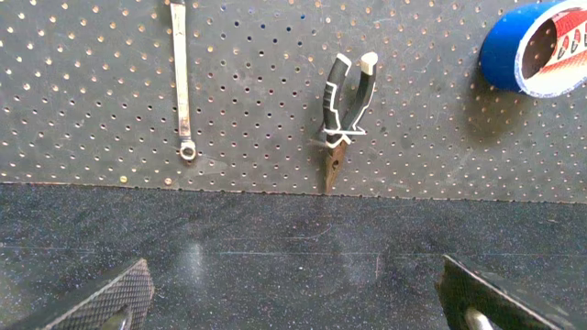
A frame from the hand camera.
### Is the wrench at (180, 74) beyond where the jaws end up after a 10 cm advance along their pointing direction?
yes

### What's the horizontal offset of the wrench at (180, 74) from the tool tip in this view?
left: 12.7 cm

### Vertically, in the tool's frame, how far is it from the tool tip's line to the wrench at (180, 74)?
up: 2.1 cm

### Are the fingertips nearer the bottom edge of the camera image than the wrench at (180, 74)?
yes

